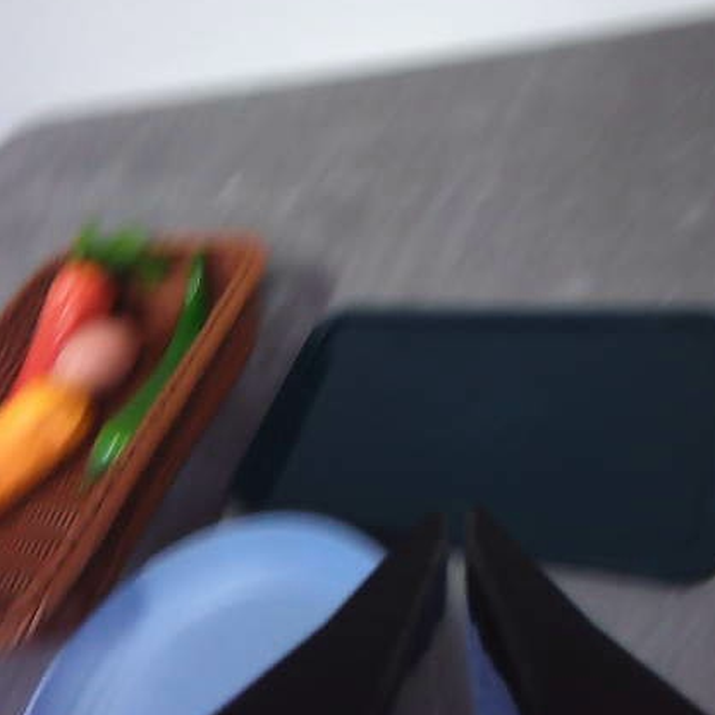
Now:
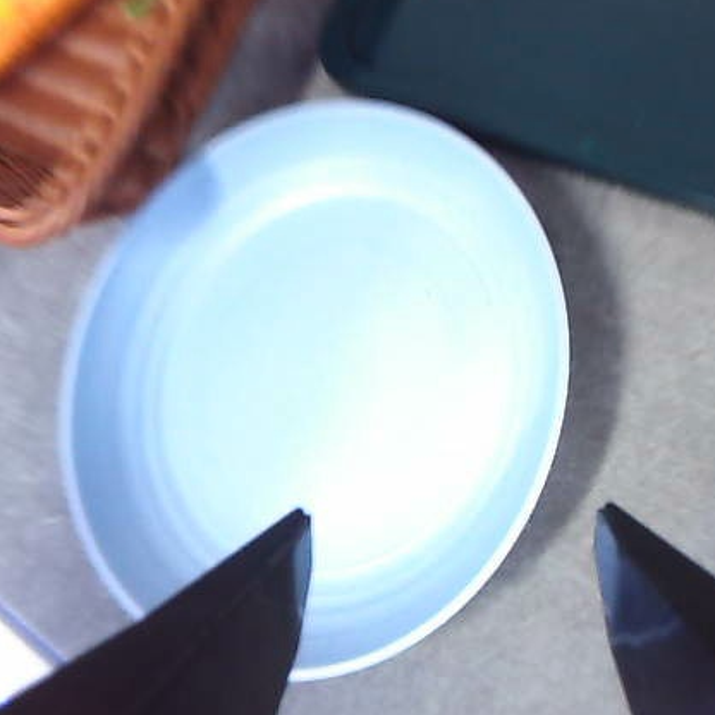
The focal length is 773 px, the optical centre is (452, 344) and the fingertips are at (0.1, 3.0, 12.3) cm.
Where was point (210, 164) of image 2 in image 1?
[140, 583]
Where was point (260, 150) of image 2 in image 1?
[184, 566]
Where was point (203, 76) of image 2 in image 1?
[136, 521]
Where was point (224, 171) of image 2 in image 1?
[152, 586]
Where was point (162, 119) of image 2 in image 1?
[104, 554]
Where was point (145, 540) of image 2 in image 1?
out of view
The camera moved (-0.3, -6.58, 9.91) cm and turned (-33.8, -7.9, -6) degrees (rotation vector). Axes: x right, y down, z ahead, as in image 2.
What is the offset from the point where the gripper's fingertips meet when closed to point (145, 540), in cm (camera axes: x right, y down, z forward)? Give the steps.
In image 1: out of view, so can't triangulate
Depth by eye ≈ 29.6 cm
Right of the camera = (x − centre x) × depth ÷ focal length = (145 − 452) × 29.6 ÷ 773 = -11.8 cm
Down from the camera = (y − centre y) × depth ÷ focal length = (540 − 344) × 29.6 ÷ 773 = 7.5 cm
From the fingertips = (right, down, depth) − fingertips = (-11.8, 7.5, 29.6) − (0.1, 3.0, 12.3) = (-11.9, 4.5, 17.3) cm
If I closed now, would that point be between the fingertips? no
